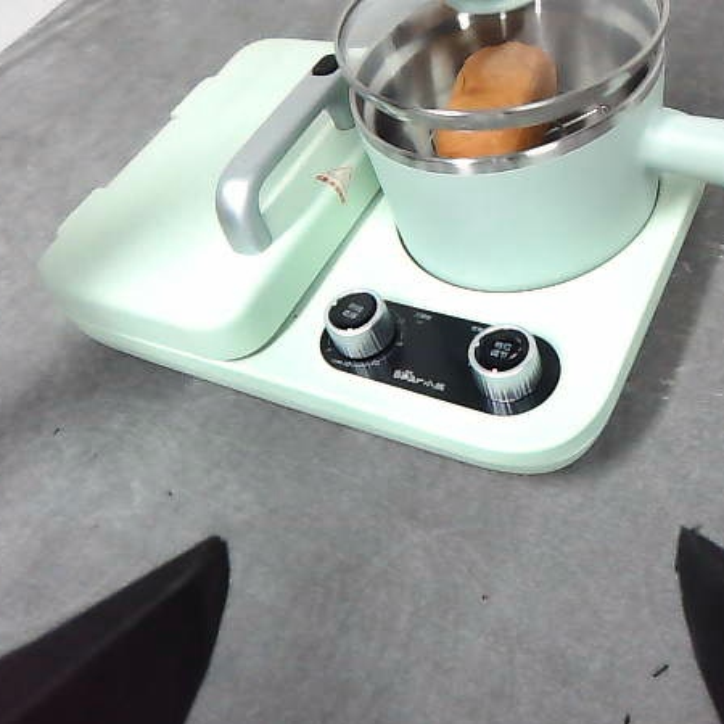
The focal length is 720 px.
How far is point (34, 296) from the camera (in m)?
0.567
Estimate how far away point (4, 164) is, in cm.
69.8
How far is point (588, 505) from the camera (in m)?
0.367
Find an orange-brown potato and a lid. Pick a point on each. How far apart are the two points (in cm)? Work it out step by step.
Orange-brown potato: at (512, 73), depth ~ 36.2 cm
Lid: at (401, 49), depth ~ 38.2 cm
Difference across the image ~ 6.0 cm
Depth difference = 38.2 - 36.2 = 2.0 cm
Distance = sqrt(difference across the image**2 + depth difference**2) = sqrt(6.0**2 + 2.0**2) = 6.3 cm
